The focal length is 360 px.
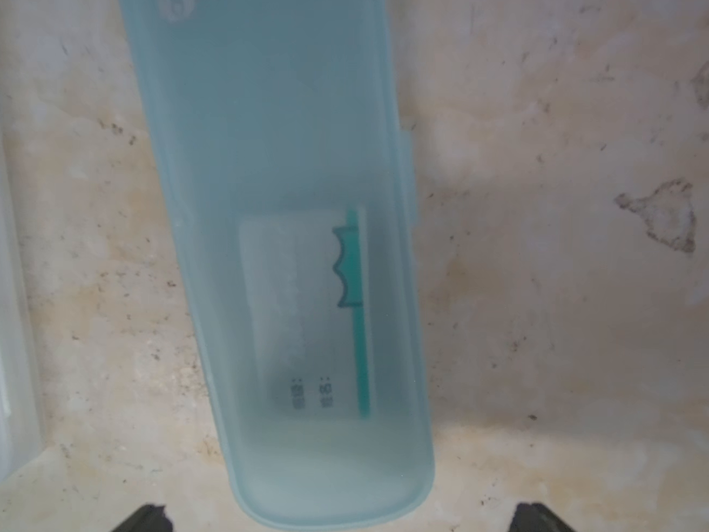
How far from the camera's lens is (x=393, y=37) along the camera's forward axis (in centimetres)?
11.9

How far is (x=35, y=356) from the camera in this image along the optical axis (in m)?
0.13

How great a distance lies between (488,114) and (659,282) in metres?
0.08

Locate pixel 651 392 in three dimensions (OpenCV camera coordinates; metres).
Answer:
(0.106, 0.043, 0.130)

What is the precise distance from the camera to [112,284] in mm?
130

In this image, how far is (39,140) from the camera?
0.12 metres

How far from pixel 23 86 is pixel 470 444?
19.6cm

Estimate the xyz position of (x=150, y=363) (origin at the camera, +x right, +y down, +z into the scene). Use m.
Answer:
(-0.078, 0.035, 0.133)

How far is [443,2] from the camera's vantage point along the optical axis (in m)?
0.12

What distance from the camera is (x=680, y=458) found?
133 millimetres

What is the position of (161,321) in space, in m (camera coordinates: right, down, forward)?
(-0.072, 0.020, 0.131)

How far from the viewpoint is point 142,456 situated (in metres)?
0.14

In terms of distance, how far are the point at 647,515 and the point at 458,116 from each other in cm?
15.6

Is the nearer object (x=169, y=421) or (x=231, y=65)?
(x=231, y=65)

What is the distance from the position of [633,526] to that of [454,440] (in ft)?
0.25

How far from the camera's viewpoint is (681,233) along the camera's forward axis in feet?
0.41

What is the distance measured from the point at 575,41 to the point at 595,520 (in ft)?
0.52

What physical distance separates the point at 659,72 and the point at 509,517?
5.94 inches

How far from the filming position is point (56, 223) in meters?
0.13
